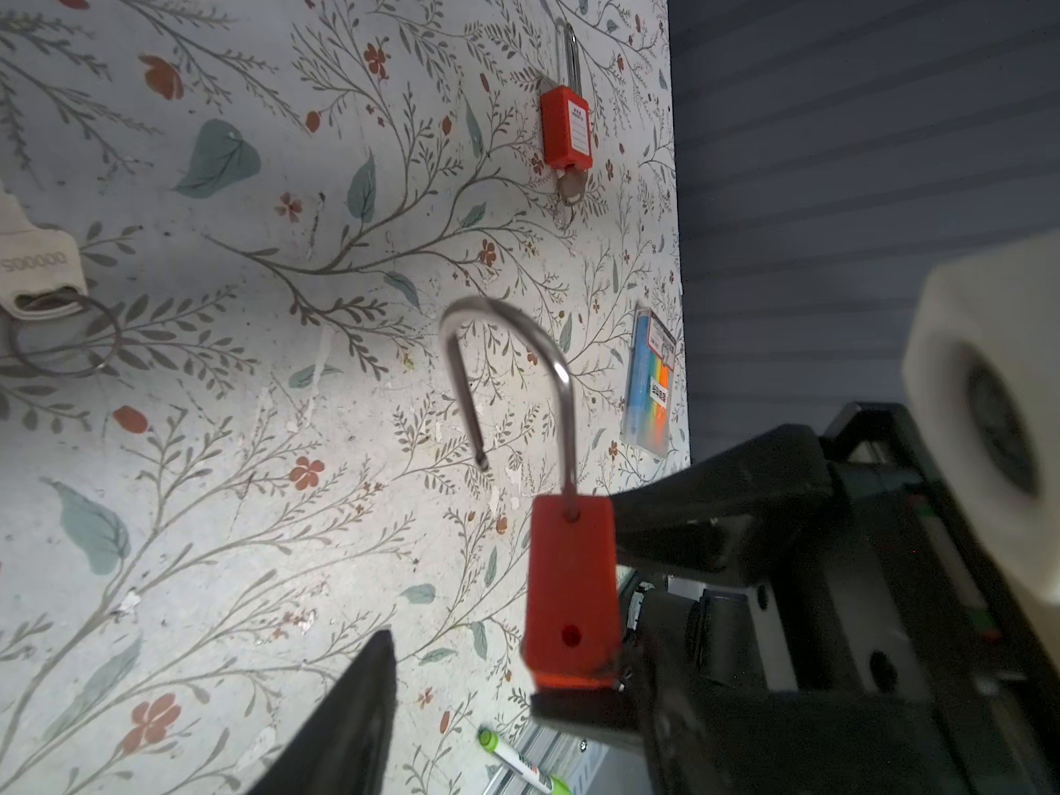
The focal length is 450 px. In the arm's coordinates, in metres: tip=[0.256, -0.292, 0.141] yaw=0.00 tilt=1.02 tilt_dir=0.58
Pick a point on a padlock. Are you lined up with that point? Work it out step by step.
Padlock: pixel (570, 608)
Spot straight below the gripper: (239, 549)
Gap right in the picture ≈ 0.012 m
Gap up in the picture ≈ 0.007 m, ignoring height (the point only appears below the landing spot because of the viewpoint)
Picture right, in the arm's axes = (cos(yaw), sin(yaw)) = (cos(0.00), sin(0.00)) = (1.000, 0.000)
Picture up, in the arm's axes = (-sin(yaw), cos(yaw)) = (0.000, 1.000)
Move = gap right * picture right + gap up * picture up = 0.012 * (1.000, 0.000) + 0.007 * (0.000, 1.000) = (0.012, 0.007) m
Target = tip + move = (0.256, -0.292) + (0.012, 0.007) = (0.268, -0.285) m
Length of the move = sqrt(0.012^2 + 0.007^2) = 0.014 m
Lined up (within 0.02 m)? 0.014 < 0.02, so yes
